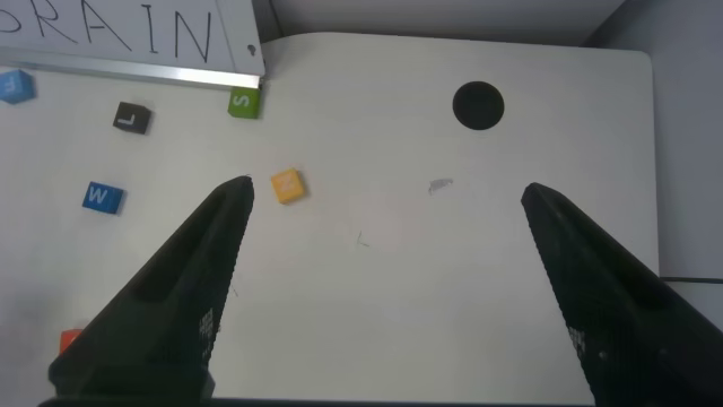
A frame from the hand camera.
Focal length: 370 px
Input: Less than 89 cm from the camera: is that where the surface at <137, 85> is?
Output: yep
Input: Less than 90 cm from the camera: is that where the surface at <468, 105> is?
Output: yep
Input: Less than 4 cm from the camera: is that where the surface at <555, 237> is?
Output: nope
Input: Less than 77 cm from the camera: is that where the surface at <505, 77> is?
Output: yep
